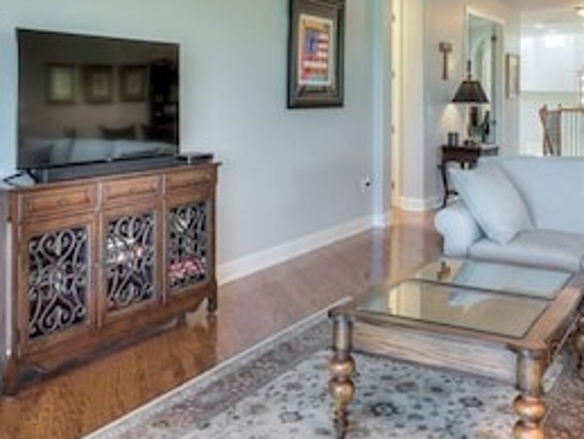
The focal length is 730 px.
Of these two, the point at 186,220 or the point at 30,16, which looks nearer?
the point at 30,16

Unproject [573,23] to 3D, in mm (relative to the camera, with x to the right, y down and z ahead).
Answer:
(5171, -3596, 13058)

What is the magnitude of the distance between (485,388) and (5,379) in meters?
2.01

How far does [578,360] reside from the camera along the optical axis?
3525mm

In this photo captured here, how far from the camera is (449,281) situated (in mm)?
3318

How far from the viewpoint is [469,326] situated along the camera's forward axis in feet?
8.77

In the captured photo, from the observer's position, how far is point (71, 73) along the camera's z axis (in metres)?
3.42

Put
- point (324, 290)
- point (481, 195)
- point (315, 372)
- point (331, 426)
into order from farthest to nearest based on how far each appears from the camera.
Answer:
point (324, 290) → point (481, 195) → point (315, 372) → point (331, 426)

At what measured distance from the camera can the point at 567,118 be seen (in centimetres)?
1359

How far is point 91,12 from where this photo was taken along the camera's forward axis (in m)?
3.70

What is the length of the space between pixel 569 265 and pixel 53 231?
2526 mm

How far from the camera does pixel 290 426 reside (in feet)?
9.62

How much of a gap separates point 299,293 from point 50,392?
1.86 meters

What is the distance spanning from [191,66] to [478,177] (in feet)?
6.04

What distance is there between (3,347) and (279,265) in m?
2.51

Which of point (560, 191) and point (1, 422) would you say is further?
point (560, 191)

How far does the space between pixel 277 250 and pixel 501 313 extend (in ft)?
9.03

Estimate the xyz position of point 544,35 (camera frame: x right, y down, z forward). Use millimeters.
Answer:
(5369, -3932, 15180)

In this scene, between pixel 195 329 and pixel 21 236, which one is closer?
pixel 21 236

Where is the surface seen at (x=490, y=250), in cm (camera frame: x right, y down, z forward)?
(107, 15, 403)

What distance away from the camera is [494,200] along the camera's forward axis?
409cm

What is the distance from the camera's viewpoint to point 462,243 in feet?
13.4

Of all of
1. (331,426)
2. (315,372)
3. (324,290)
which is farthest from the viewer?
(324,290)
